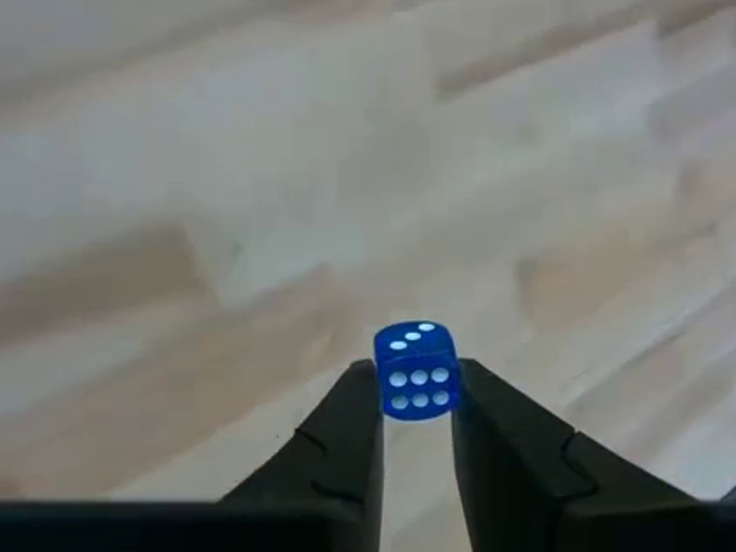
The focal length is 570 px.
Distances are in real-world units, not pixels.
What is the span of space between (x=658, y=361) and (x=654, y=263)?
2.41 inches

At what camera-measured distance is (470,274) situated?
278mm

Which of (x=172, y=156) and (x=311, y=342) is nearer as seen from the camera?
(x=172, y=156)

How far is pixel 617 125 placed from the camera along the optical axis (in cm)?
31.2

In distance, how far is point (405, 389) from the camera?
99mm

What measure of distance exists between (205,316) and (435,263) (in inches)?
4.24

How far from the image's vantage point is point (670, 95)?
12.91 inches

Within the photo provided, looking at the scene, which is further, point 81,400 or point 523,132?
point 523,132

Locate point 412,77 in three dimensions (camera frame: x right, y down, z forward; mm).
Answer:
(20, -88, 254)

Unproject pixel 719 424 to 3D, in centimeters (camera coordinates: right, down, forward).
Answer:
(23.8, 10.1, 38.1)

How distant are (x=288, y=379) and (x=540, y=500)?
0.189 metres

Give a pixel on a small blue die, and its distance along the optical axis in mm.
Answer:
(416, 368), 99 mm

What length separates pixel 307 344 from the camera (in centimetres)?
24.4

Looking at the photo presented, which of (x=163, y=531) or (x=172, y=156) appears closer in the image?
(x=163, y=531)

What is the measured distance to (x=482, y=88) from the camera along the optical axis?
10.65 inches

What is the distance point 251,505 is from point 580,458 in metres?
0.046

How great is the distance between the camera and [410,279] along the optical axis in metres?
0.263

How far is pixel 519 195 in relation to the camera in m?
0.286
